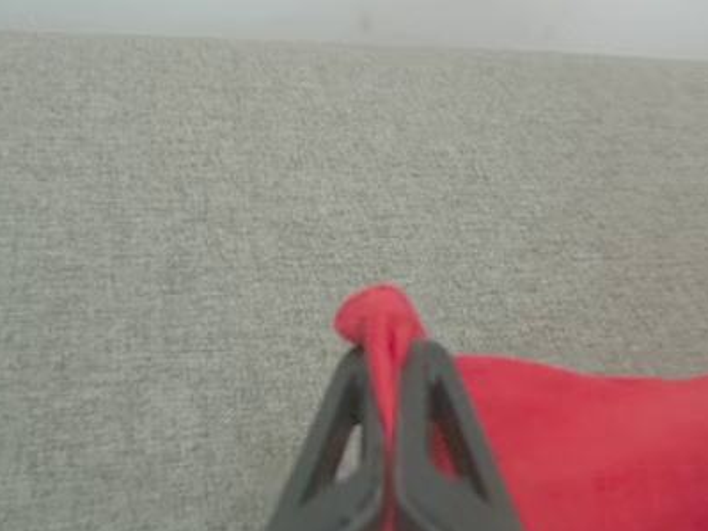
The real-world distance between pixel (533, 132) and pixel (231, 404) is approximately 14.4 cm.
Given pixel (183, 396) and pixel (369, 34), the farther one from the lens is pixel (369, 34).
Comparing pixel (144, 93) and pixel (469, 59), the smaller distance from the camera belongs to pixel (144, 93).
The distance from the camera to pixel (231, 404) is 15.8 cm.
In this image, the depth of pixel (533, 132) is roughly 26.2 cm.
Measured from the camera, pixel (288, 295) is 18.3 cm away.
